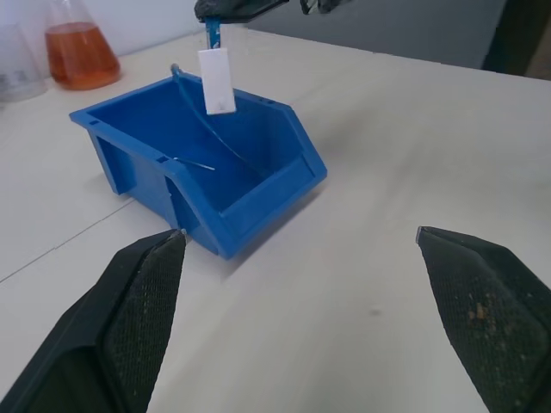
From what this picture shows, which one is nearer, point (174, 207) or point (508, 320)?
point (508, 320)

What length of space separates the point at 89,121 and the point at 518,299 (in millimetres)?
300

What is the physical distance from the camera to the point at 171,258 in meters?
0.090

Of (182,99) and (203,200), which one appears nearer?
(203,200)

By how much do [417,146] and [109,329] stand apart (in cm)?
37.4

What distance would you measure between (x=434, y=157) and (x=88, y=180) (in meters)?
0.360

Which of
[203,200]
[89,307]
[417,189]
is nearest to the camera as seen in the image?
[89,307]

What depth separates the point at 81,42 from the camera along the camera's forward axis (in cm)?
53.1

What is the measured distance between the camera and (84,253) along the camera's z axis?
0.271 metres

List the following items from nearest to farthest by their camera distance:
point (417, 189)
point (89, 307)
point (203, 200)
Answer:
point (89, 307)
point (203, 200)
point (417, 189)

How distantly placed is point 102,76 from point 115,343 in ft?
2.007

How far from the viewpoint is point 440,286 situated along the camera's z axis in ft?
0.296

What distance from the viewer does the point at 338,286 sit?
237 millimetres

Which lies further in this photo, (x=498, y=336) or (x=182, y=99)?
(x=182, y=99)

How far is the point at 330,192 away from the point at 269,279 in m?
0.109

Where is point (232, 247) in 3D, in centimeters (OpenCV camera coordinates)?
(-2.9, 2.6, 22.5)

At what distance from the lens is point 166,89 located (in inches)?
12.67

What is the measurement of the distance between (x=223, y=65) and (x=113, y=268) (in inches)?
6.99

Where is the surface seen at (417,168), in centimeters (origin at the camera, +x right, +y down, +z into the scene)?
(14.3, -4.1, 34.1)

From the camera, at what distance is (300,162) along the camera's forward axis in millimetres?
274

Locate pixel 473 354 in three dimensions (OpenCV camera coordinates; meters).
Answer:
(0.044, 0.033, 0.075)

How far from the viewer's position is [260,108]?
28.7cm

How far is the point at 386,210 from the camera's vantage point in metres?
0.295
